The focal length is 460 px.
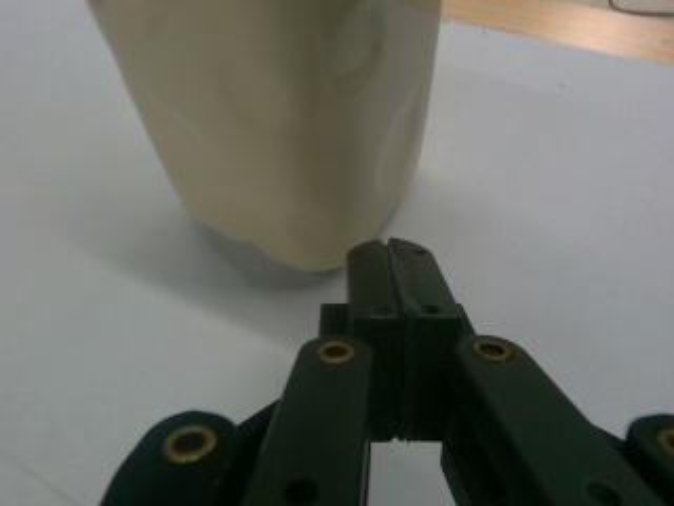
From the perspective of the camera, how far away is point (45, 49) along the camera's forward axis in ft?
0.908

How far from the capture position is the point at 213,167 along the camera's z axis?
0.141 meters

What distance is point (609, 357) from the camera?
15.0cm

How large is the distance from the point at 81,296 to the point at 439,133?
0.554ft

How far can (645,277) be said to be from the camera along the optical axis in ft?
0.548

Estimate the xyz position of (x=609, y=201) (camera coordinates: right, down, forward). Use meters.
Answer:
(0.114, -0.022, 0.189)

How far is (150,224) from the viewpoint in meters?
0.191

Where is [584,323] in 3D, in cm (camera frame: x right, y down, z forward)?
(8.6, 2.5, 15.7)

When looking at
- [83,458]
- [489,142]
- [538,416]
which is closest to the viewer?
[538,416]

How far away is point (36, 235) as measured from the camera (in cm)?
18.9

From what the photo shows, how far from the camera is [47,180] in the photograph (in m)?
0.209

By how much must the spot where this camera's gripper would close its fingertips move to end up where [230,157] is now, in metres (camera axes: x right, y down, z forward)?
(-0.041, -0.036, 0.020)

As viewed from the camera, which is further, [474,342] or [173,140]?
[173,140]

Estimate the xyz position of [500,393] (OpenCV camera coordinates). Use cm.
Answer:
(2.2, 1.9, 6.2)

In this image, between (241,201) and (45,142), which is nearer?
(241,201)

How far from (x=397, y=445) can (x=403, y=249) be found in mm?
64

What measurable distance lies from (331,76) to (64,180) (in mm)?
162

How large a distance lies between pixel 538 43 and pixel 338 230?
199 millimetres

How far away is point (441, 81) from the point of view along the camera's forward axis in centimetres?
24.3

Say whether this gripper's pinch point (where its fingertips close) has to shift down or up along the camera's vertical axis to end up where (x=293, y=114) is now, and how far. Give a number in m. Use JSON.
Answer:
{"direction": "up", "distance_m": 0.041}

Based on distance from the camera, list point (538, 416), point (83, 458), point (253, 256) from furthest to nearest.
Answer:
point (253, 256) > point (83, 458) > point (538, 416)

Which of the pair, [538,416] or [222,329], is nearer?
[538,416]

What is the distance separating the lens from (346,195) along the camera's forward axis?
136mm

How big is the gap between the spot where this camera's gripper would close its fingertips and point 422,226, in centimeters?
8.0

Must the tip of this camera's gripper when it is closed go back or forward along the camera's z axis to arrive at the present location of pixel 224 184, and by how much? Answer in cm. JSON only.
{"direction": "forward", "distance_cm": 3.4}
